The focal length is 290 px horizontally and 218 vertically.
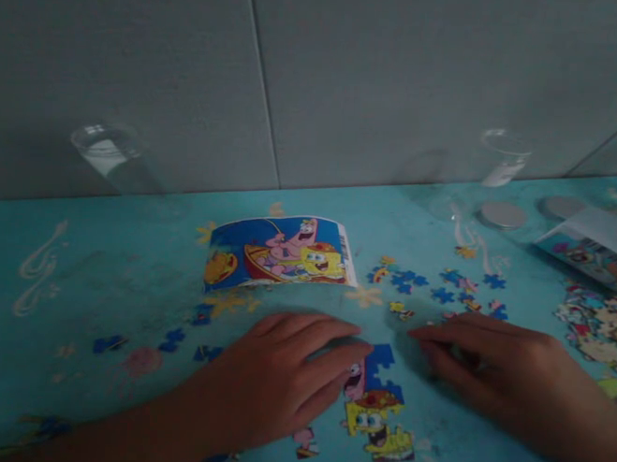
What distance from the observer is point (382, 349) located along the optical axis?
233 millimetres

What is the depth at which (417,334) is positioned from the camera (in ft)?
0.72

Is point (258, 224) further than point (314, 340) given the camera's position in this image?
Yes

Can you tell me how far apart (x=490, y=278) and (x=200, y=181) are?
34.7 cm

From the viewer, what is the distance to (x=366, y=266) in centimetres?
29.8

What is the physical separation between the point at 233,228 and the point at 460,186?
30.2cm

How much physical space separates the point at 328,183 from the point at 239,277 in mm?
202

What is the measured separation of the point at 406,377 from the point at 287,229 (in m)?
0.21

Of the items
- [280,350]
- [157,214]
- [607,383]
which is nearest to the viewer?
[280,350]

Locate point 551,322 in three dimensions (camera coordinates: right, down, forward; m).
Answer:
(0.230, 0.115, 0.252)

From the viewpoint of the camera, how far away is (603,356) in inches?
8.98

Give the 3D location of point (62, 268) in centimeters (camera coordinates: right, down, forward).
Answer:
(-24.4, 5.1, 29.7)

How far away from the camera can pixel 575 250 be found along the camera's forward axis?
0.27 meters

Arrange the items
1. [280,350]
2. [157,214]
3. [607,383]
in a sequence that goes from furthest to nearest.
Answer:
[157,214] → [607,383] → [280,350]

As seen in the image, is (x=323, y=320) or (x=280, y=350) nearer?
(x=280, y=350)

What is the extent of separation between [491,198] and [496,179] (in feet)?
0.39

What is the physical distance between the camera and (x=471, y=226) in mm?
341

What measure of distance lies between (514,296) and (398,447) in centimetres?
20.7

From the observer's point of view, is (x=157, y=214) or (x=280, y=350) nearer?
(x=280, y=350)

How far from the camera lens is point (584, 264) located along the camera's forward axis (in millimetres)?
268

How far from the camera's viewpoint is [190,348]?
0.23 m

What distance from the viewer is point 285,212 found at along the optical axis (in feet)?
1.15

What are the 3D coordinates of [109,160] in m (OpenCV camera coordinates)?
(-0.182, -0.084, 0.290)
